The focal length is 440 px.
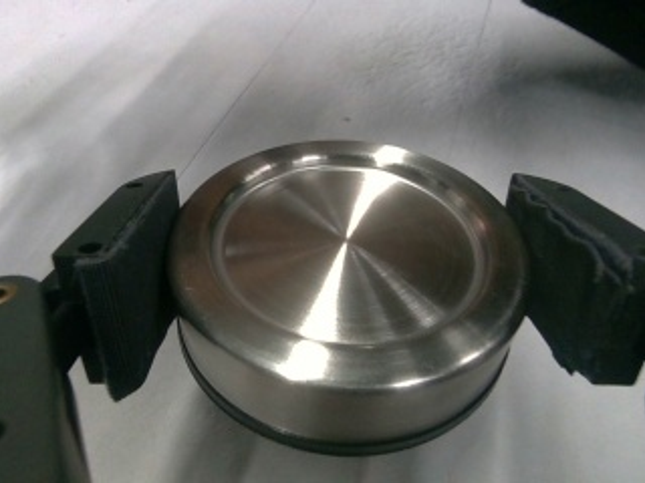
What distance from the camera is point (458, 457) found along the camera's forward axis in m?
0.112

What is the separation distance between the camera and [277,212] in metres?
0.101

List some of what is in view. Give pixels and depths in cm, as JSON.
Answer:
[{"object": "round brushed-steel lid", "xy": [345, 292], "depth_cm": 8.6}]

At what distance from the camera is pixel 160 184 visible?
94mm

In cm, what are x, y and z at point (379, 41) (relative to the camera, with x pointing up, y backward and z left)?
(10.2, -22.2, -2.9)

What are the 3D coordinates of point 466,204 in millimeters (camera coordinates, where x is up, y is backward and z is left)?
(9, -102, -33)

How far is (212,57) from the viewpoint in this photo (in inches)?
8.10

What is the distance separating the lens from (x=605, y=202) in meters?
0.169

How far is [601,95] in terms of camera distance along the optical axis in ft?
0.688

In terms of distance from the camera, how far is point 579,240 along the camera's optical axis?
0.082 metres

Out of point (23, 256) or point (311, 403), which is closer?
point (311, 403)

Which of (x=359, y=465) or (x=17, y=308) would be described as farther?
(x=359, y=465)

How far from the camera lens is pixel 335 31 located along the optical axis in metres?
0.225

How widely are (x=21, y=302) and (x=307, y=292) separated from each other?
48 mm

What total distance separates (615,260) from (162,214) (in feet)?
0.283

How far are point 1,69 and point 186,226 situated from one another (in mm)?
165

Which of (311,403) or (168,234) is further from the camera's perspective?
(168,234)
